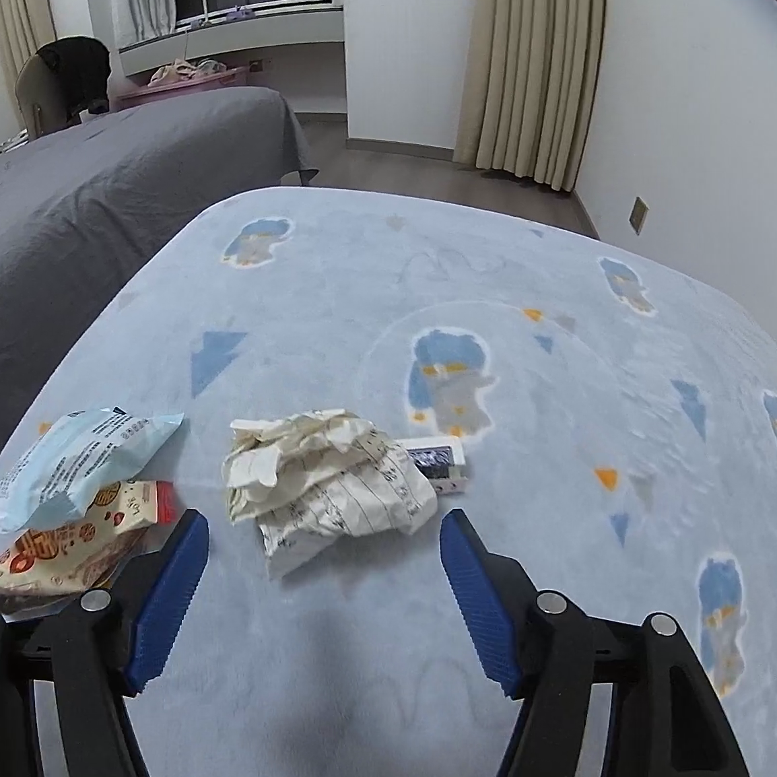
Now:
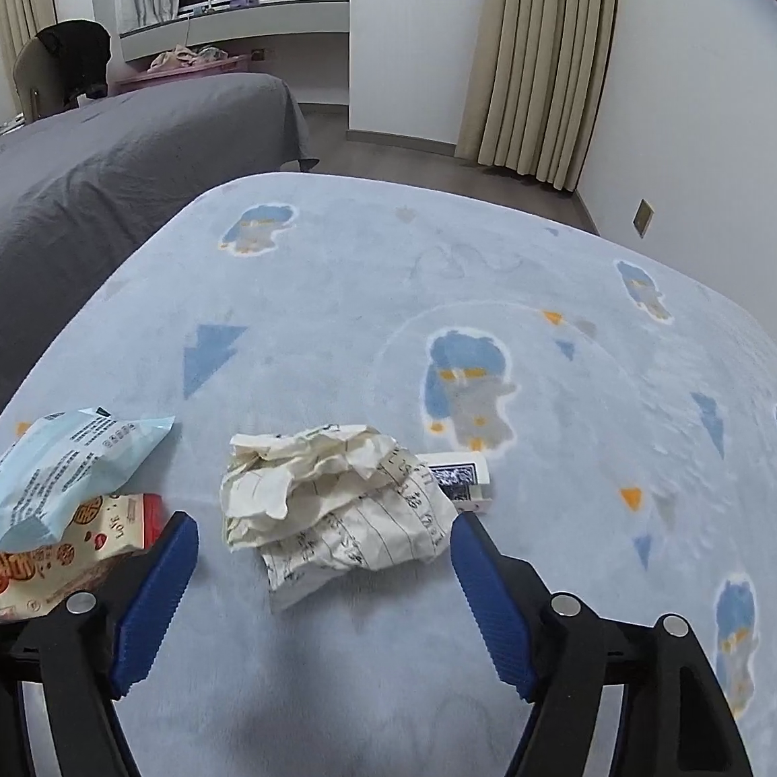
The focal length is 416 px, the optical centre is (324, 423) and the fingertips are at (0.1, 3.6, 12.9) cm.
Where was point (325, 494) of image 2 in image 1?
[311, 469]
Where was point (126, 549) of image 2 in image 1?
[142, 523]
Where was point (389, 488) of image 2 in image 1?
[367, 464]
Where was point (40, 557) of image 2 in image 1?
[64, 537]
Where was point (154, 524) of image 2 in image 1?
[167, 504]
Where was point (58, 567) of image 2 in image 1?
[81, 544]
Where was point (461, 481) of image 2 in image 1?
[439, 462]
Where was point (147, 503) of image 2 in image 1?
[160, 488]
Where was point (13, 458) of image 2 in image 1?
[40, 449]
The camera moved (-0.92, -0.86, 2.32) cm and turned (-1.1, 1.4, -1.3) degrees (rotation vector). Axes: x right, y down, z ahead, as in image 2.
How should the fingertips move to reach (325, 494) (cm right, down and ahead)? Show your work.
Same point in image 1: (311, 469)
Lens distortion: small
Corrected for the turn = (311, 469) rotated by (1.1, -1.4, 1.3) degrees = (300, 461)
Shift in y = 461 - 494 = -33 px
Pixels from centre = 461 - 423 = 38 px
Depth = (focal length * move down - pixels from centre * move ahead) / shift = (416 * (-0.86) - 38 * 2.32) / (-33) = (-357.76 - 88.16) / (-33) = -445.92 / (-33) = 13.5 cm
Right of the camera = (x - centre x) * depth / focal length = (325 - 324) * 13.5 / 416 = 0.0 cm
Down from the camera = (y - centre y) * depth / focal length = (494 - 423) * 13.5 / 416 = 2.3 cm
From the fingertips = (right, down, depth) - fingertips = (0.0, 2.3, 13.5) - (0.1, 3.6, 12.9) = (-0.1, -1.3, 0.6) cm
Is that point where the fingertips would close? maybe
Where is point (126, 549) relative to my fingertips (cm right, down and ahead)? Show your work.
Same point in image 1: (142, 523)
Lens distortion: too large to triangulate
Depth by eye ≈ 13.6 cm
Right of the camera ≈ -7.3 cm
Down from the camera ≈ 4.7 cm
From the fingertips = (right, down, depth) - fingertips = (-7.3, 4.7, 13.6) - (0.1, 3.6, 12.9) = (-7.4, 1.1, 0.7) cm
Is that point where the fingertips would close? no
